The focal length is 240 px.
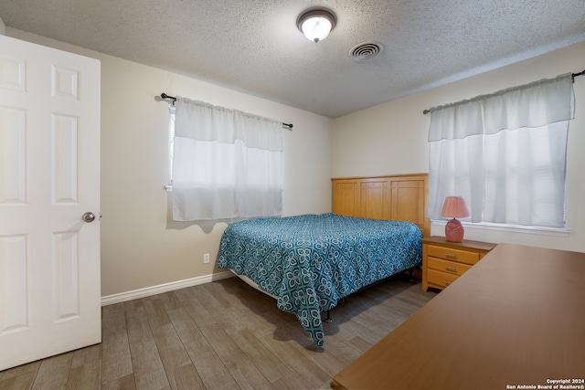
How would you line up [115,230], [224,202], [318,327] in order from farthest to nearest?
[224,202]
[115,230]
[318,327]

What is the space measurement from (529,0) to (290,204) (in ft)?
9.99

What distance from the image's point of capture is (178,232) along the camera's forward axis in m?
2.69

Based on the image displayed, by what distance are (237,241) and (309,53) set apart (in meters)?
2.05

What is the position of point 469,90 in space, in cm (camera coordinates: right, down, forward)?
(203, -120, 271)

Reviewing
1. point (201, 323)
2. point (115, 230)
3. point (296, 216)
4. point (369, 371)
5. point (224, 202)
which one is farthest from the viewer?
point (296, 216)

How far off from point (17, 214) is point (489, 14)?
352 cm

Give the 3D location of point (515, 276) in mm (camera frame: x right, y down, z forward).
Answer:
(849, 309, 895)

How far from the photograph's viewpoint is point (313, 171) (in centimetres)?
401

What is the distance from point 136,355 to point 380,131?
3701 millimetres

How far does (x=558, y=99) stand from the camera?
6.95ft

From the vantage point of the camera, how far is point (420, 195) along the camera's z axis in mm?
3068

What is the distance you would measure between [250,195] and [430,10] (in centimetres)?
250

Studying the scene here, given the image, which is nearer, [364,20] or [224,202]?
[364,20]

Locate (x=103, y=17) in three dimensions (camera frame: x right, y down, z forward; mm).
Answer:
(-1468, -1379, 1830)

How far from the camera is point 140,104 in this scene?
2.46 meters

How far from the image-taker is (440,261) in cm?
248

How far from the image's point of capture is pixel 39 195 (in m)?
1.53

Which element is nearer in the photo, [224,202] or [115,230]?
[115,230]

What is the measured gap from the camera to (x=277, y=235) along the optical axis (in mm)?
2129

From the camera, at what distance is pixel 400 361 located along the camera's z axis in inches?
16.6

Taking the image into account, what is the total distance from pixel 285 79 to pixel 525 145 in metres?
2.56

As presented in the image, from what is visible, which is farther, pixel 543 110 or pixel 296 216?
pixel 296 216
